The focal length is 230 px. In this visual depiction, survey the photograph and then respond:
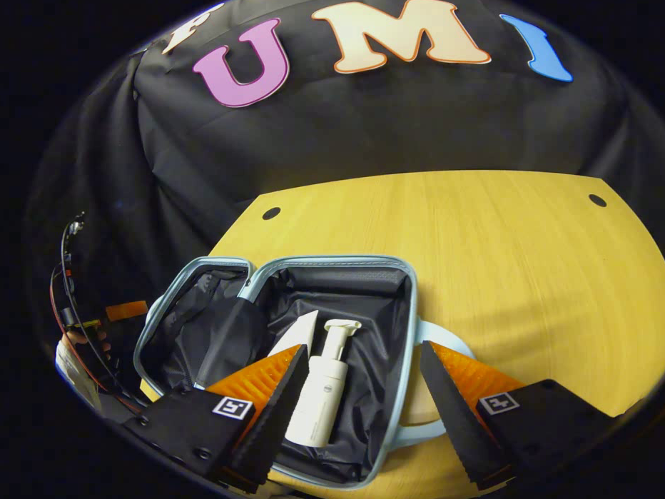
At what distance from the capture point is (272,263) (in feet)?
1.081

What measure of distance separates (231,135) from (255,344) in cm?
64.8

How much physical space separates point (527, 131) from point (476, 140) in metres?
0.158

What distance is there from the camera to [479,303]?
9.82 inches

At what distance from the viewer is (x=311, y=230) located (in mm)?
495

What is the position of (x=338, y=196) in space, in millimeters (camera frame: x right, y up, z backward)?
(13, 155, -580)

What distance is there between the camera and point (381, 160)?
0.559 m

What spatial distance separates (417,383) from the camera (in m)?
0.200

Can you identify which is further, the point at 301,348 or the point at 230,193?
the point at 230,193

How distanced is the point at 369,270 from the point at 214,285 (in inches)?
11.86

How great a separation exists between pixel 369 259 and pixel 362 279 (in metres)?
0.032

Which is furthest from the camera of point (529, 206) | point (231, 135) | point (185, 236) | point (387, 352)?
point (185, 236)

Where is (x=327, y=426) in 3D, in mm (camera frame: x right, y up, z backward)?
(-15, -203, -167)

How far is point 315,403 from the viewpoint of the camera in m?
0.183

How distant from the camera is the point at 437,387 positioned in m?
0.091

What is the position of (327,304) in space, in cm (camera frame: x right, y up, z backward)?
(-0.8, -8.7, -31.4)

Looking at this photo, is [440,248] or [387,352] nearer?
[387,352]

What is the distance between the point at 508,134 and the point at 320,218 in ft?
1.775

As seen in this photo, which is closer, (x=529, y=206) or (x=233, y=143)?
(x=529, y=206)

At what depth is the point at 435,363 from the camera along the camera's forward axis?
0.107 m

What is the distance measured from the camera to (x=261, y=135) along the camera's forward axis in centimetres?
56.4

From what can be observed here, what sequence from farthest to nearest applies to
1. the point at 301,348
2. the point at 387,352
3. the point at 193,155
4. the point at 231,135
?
the point at 193,155 > the point at 231,135 > the point at 387,352 > the point at 301,348

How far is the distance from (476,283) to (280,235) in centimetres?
41.5
